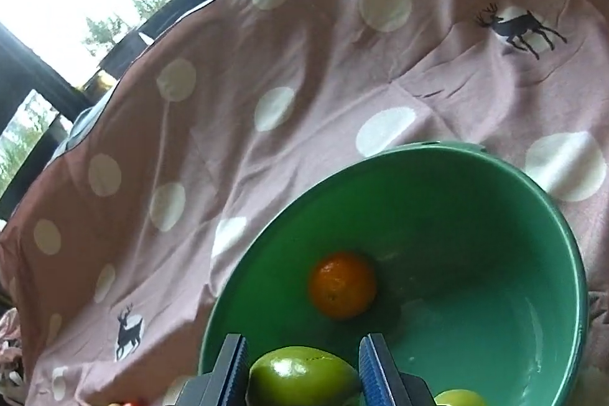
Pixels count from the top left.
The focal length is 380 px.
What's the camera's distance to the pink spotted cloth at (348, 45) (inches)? 16.9 inches
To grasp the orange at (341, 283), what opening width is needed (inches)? 1.8 inches
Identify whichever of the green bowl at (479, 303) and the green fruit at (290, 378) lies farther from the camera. The green bowl
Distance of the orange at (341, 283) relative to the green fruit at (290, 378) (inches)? 5.5 inches
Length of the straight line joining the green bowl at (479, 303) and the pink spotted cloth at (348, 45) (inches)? 14.3 inches
